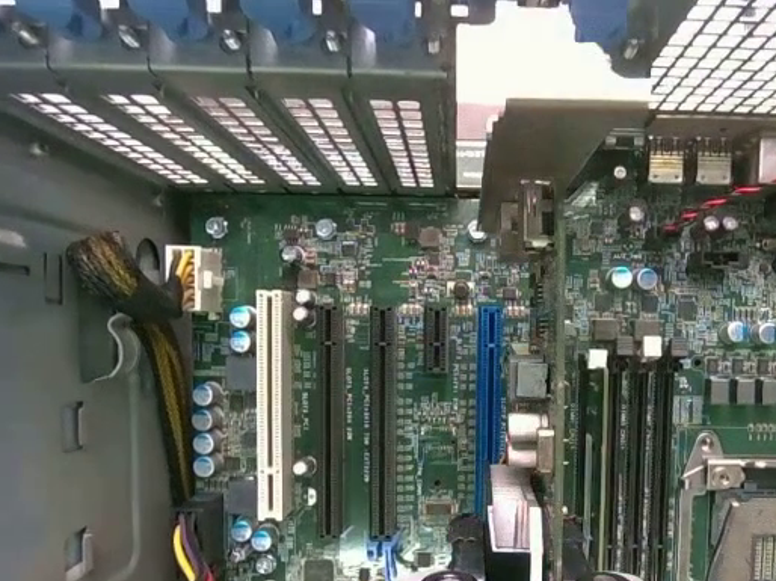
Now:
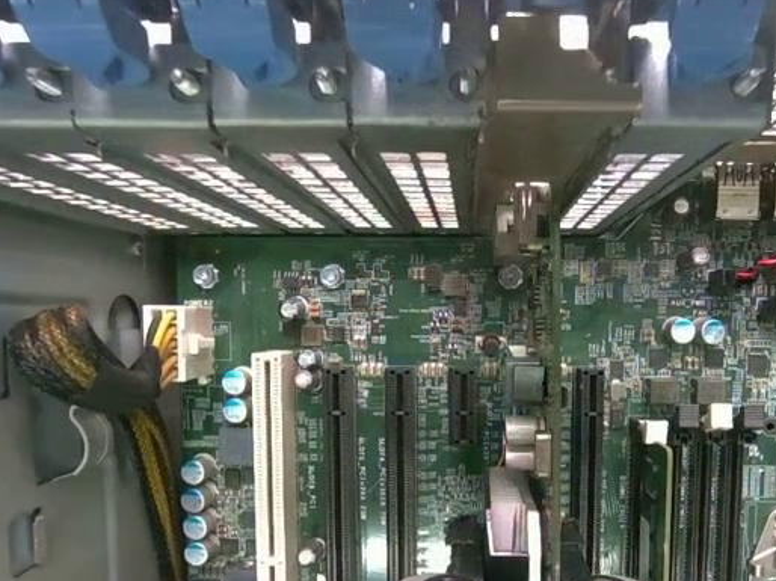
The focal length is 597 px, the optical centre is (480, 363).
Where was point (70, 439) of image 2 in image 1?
[105, 351]
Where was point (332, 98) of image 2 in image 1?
[337, 54]
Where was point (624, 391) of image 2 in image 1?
[573, 330]
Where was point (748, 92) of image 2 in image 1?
[632, 57]
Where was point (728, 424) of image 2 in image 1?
[658, 353]
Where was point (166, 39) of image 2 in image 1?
[218, 9]
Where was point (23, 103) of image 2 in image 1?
[112, 51]
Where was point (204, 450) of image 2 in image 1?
[212, 379]
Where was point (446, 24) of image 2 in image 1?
[418, 3]
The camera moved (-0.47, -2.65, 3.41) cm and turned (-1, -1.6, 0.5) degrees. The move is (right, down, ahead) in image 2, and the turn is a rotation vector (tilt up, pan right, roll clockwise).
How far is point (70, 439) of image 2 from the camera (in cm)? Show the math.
Match in image 1: (105, 351)
Lens distortion: small
Corrected for the turn = (105, 351) rotated by (1, 1.6, -0.5) degrees = (128, 344)
Disparity in y = 344 − 439 = -95 px
Pixels from centre = 344 − 363 = -19 px
Depth = (focal length × move down − pixels from centre × move ahead) / disparity = (597 × (-2.65) − (-19) × 3.41) / (-95) = (-1582.05 − (-64.79)) / (-95) = -1517.26 / (-95) = 16.0 cm
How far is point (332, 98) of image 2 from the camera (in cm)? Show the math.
Match in image 1: (337, 54)
Lens distortion: small
Corrected for the turn = (337, 54) rotated by (1, 1.6, -0.5) degrees = (351, 44)
Disparity in y = 44 − 98 = -54 px
Pixels from centre = 44 − 363 = -319 px
Depth = (focal length × move down − pixels from centre × move ahead) / disparity = (597 × (-2.65) − (-319) × 3.41) / (-54) = (-1582.05 − (-1087.79)) / (-54) = -494.26 / (-54) = 9.2 cm
